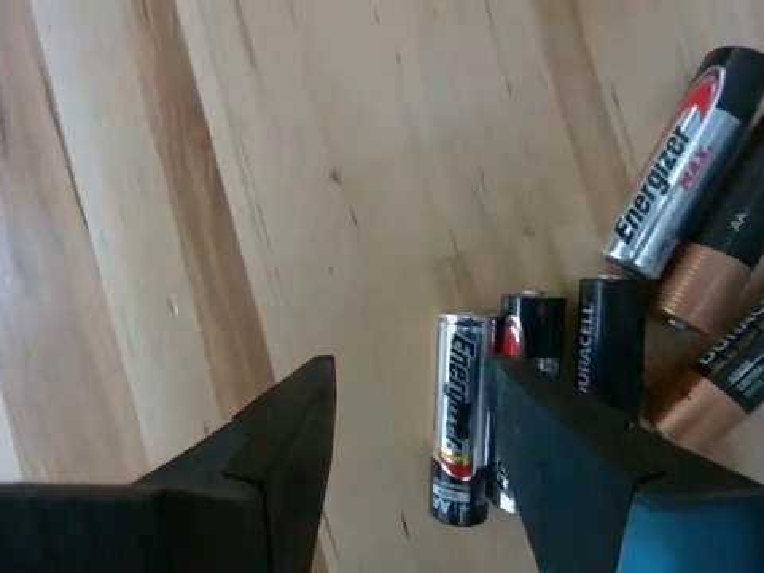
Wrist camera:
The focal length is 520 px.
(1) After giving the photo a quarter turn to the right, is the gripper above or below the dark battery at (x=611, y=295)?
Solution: above
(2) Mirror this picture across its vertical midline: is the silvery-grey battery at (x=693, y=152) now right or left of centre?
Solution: left
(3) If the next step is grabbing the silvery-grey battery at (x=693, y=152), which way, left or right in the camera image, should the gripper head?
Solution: right
